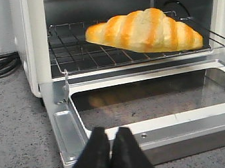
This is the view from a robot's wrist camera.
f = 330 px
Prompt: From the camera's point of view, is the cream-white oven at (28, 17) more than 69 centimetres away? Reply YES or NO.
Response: NO

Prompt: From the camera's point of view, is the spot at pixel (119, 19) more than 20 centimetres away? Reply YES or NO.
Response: YES

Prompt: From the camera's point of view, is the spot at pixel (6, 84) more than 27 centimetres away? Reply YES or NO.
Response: YES

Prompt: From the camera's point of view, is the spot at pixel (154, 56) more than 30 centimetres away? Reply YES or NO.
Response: YES

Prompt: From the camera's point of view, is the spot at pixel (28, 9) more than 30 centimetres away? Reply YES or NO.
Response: YES

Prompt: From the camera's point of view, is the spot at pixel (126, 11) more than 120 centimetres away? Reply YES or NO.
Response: NO

